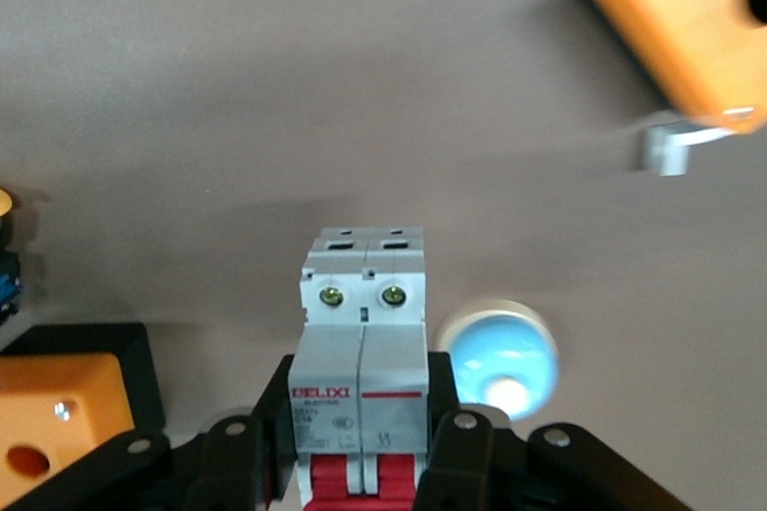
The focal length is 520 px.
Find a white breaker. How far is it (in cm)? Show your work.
Position in the image: (358, 377)
Edge pixels: (292, 366), (427, 366)
Size in the image = 427 - 292 = 135 px
True size ≈ 3.5 cm
Depth = focal length × true size / size in the image = 520 × 3.5 / 135 = 13.5 cm
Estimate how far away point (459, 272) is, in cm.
29.4
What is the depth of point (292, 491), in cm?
28.2
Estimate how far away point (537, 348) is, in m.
0.275
